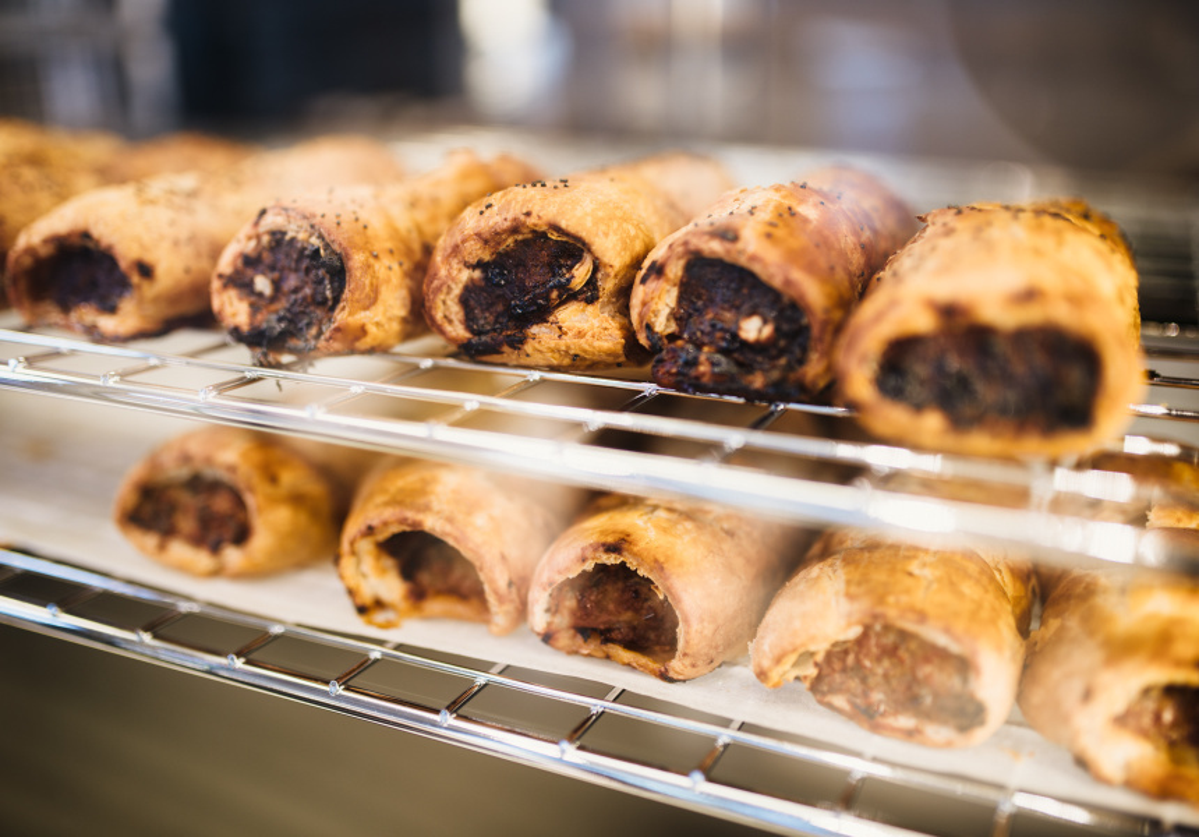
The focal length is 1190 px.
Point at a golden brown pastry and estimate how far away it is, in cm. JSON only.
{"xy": [345, 260], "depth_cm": 30.9}
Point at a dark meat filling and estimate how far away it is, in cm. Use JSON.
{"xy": [996, 378], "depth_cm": 23.6}
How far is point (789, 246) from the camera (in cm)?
26.5
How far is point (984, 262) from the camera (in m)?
0.237
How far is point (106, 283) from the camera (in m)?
0.348
